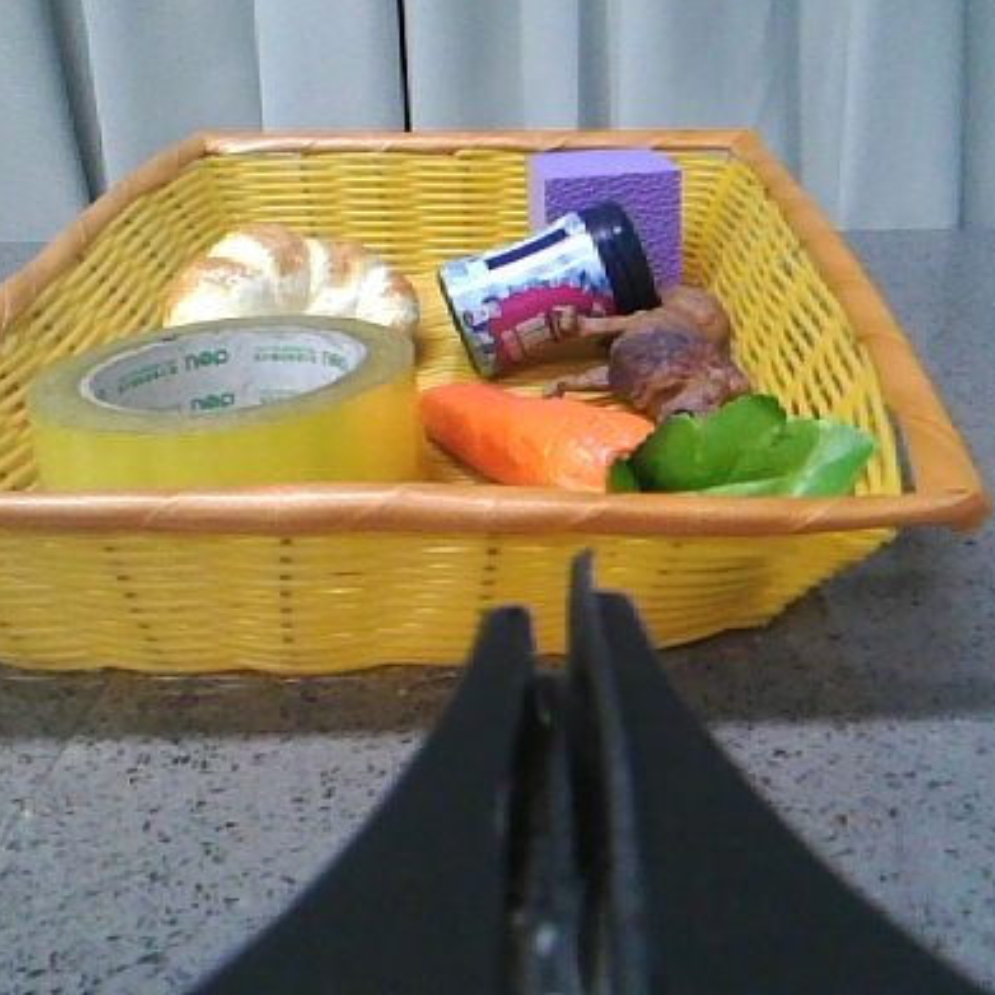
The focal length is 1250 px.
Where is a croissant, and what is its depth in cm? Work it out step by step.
Position in the image: (265, 268)
Edge pixels: (180, 272), (409, 277)
Size in the image = √((409 - 180)² + (277 - 272)²) = 229 px
True size ≈ 9.1 cm
Distance from the camera = focal length × true size / size in the image = 1250 × 9.1 / 229 = 49.7 cm
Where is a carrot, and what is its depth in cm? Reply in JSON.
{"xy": [512, 436], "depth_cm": 37.5}
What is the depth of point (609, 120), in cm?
75.5
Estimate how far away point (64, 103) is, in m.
0.763
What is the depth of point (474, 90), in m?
0.744
